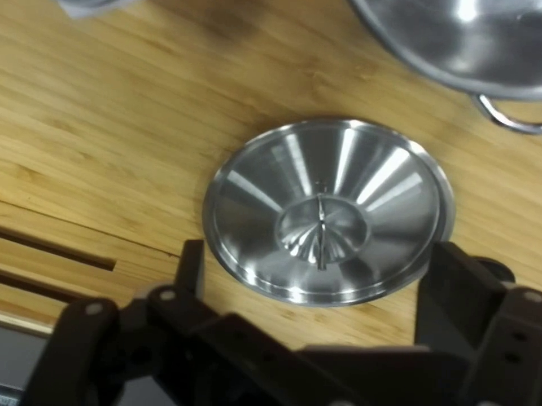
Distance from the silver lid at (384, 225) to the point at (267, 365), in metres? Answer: about 0.140m
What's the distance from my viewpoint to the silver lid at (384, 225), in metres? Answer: about 0.208m
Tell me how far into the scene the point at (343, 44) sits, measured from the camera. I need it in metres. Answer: about 0.162m
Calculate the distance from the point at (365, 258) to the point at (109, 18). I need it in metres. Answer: about 0.165m
